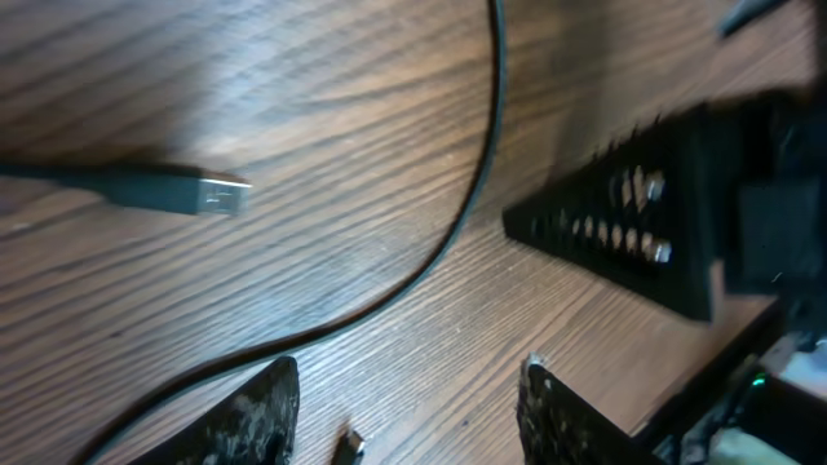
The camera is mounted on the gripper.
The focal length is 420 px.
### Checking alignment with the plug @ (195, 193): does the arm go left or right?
Left

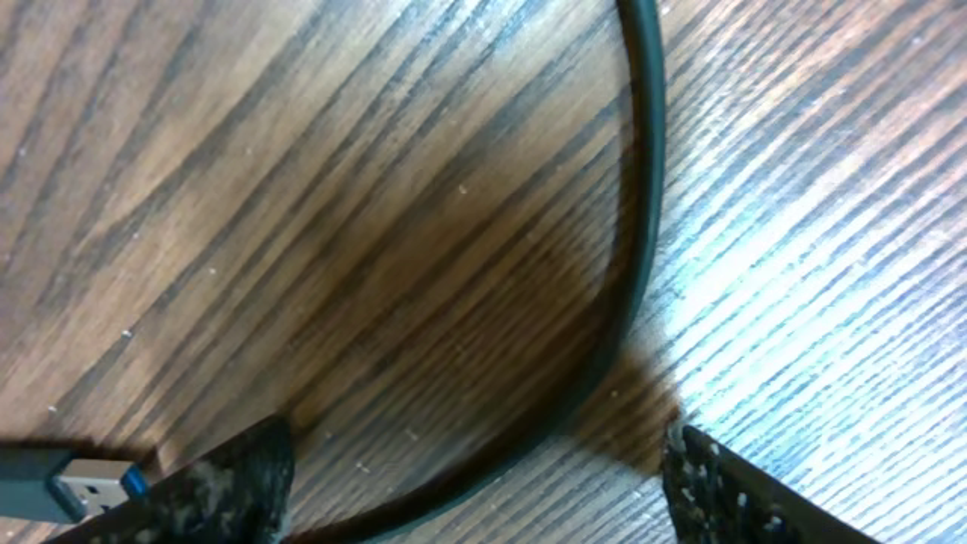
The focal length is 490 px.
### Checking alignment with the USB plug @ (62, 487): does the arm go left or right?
Left

